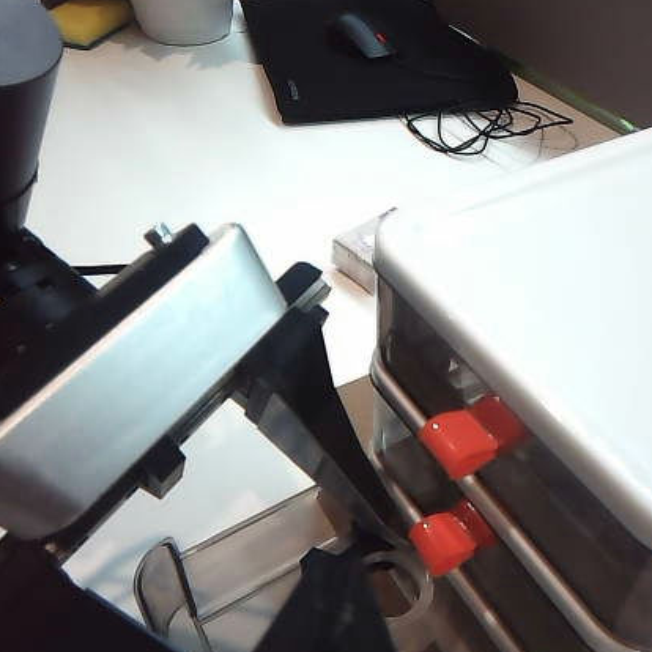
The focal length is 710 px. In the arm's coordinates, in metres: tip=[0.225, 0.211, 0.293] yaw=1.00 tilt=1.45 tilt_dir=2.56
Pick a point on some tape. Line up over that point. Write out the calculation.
Tape: at (402, 581)
Where the gripper would land: below the picture
Gap right in the picture ≈ 0.022 m
Gap up in the picture ≈ 0.103 m
Picture right, in the arm's axes = (cos(yaw), sin(yaw)) = (cos(1.00), sin(1.00)) = (0.540, 0.841)
Picture up, in the arm's axes = (-sin(yaw), cos(yaw)) = (-0.841, 0.540)
Move = gap right × picture right + gap up × picture up = 0.022 × (0.540, 0.841) + 0.103 × (-0.841, 0.540) = (-0.075, 0.074) m
Target = tip + move = (0.225, 0.211) + (-0.075, 0.074) = (0.150, 0.285) m
Distance to move = √((-0.075)² + 0.074²) = 0.105 m
Lined up to begin with (within 0.02 m)? 0.105 ≥ 0.02, so no
